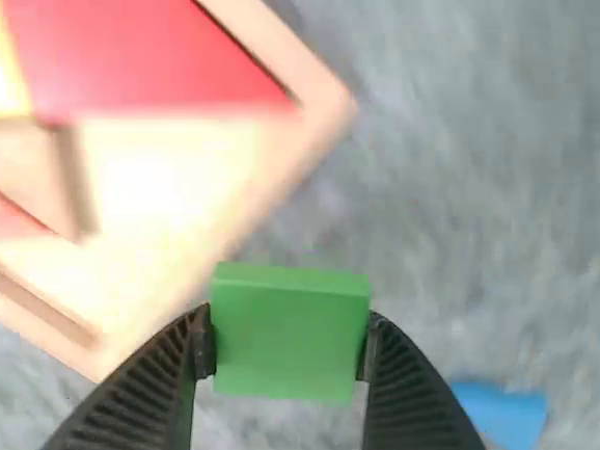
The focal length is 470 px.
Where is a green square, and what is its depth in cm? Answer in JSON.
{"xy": [290, 311], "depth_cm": 11.6}
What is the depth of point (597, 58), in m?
0.128
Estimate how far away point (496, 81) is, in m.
0.130
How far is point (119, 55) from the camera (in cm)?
11.7
